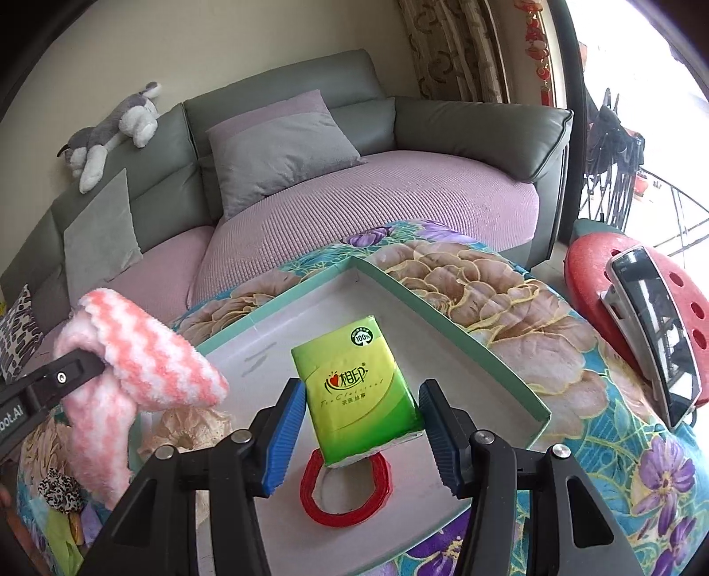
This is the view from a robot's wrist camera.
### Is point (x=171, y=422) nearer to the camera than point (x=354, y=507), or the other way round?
point (x=354, y=507)

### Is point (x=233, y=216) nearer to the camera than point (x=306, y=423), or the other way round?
point (x=306, y=423)

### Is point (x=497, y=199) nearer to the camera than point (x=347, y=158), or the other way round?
point (x=497, y=199)

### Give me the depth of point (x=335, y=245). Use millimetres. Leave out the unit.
369

